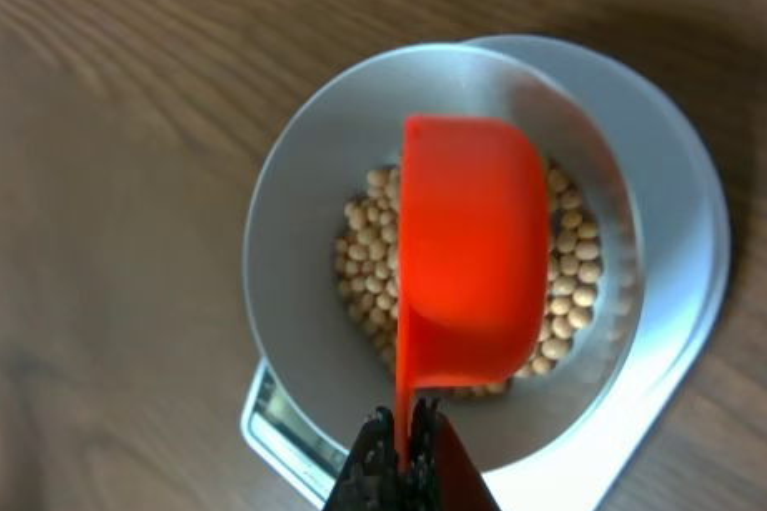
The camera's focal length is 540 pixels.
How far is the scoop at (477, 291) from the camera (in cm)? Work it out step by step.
Actual size ≈ 2.6 cm
Opposite edges: (399, 289), (544, 293)
Apparent size = √((544 − 399)² + (293 − 289)²) = 145 px
Depth = focal length × actual size ÷ apparent size = 540 × 2.6 ÷ 145 = 9.7 cm
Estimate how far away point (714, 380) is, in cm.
18.7
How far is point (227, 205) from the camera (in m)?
0.29
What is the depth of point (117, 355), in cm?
33.9
